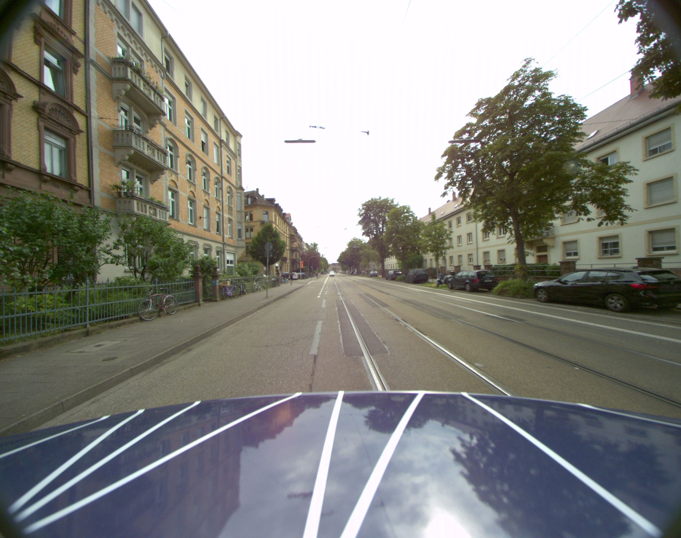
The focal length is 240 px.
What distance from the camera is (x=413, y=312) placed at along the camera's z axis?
9.59 metres

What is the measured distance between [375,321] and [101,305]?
8613 mm

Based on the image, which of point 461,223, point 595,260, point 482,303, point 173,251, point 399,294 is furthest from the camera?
point 461,223

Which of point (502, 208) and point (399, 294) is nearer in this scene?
point (502, 208)

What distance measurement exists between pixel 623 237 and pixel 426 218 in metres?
44.6

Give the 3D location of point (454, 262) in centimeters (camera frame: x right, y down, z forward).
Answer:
(1840, -146, 3890)

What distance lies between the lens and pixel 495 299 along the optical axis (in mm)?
13388

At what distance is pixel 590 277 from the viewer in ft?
29.0

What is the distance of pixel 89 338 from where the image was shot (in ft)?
19.1

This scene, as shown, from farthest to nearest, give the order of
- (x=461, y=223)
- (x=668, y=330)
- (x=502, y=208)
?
(x=461, y=223) → (x=502, y=208) → (x=668, y=330)

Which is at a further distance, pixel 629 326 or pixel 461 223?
pixel 461 223

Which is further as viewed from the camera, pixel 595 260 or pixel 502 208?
pixel 595 260

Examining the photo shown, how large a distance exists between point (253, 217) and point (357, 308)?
44290 mm

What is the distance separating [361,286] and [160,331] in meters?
21.0

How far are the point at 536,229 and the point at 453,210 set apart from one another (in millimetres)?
31294

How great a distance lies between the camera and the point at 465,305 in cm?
1108

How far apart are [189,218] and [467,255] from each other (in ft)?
115

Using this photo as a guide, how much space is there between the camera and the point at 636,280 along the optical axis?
7.49m

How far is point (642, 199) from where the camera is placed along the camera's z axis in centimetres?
1531

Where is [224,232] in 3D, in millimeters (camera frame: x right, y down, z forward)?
(-13195, -4362, 26848)

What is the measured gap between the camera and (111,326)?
701cm

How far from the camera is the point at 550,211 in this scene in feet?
42.5

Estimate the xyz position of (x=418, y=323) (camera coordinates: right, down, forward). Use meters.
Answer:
(2.46, 1.65, 7.65)
